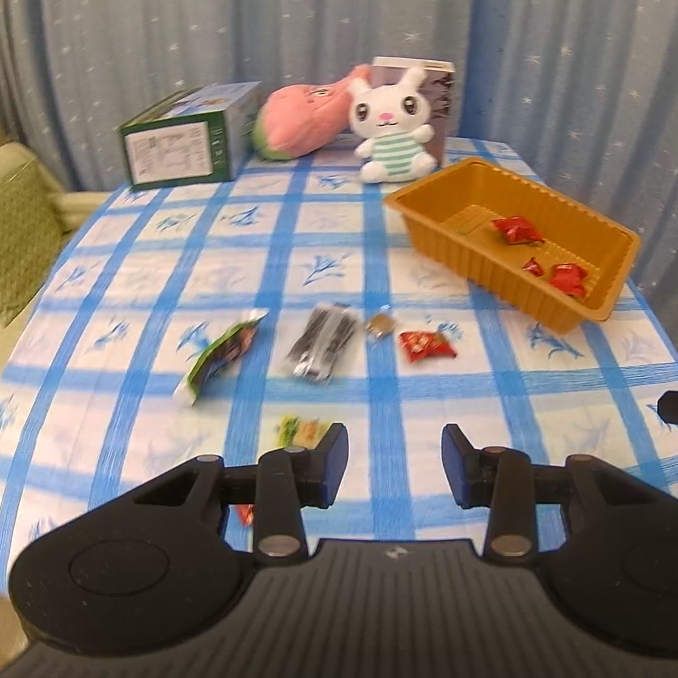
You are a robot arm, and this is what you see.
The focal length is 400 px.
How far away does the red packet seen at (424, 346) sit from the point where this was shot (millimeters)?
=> 359
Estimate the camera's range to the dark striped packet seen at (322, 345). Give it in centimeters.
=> 34.3
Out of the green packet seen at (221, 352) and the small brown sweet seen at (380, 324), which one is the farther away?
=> small brown sweet
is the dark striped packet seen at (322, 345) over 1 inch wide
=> yes
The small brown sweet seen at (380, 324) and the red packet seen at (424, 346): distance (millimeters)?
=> 51
